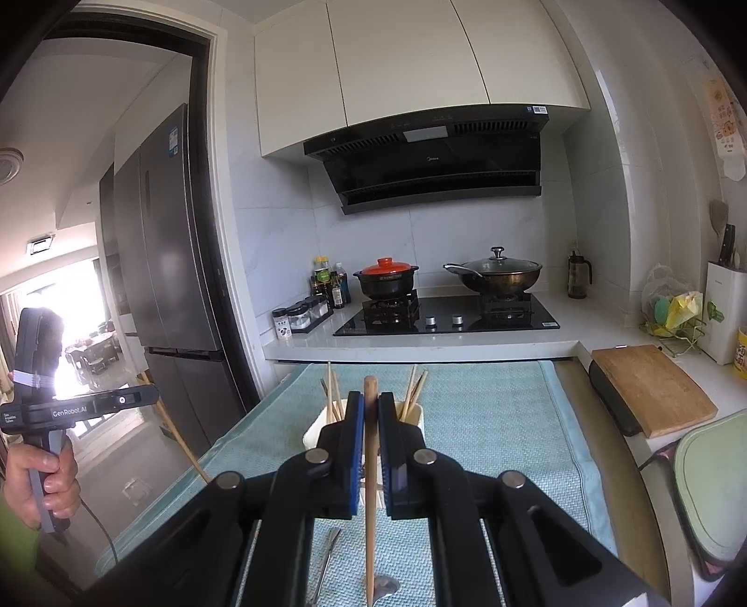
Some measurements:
Q: To hold on to the part of the fridge at <206, 397> with a single half-width crop, which side should I cut away, left or right?
A: Right.
Q: If you counted objects on each side of the photo's vertical midline, which side's count, left or right, would include the fridge at <206, 397>?
A: Left.
